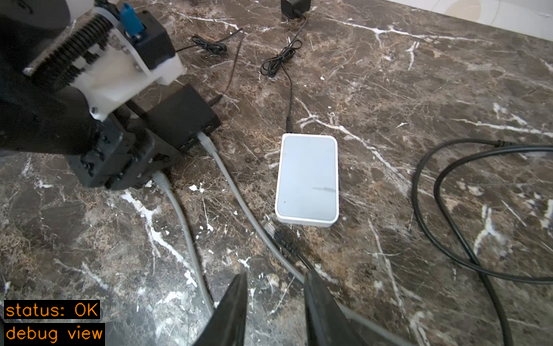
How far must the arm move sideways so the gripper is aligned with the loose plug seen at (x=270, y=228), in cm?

left by 0.4 cm

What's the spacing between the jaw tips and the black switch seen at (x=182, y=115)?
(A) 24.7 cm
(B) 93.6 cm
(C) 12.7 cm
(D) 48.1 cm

A

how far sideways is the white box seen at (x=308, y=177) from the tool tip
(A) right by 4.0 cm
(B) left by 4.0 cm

A

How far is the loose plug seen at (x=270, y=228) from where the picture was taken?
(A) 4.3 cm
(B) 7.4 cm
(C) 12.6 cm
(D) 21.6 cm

D

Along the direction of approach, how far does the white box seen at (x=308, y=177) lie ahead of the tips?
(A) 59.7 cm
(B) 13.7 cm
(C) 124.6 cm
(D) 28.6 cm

B

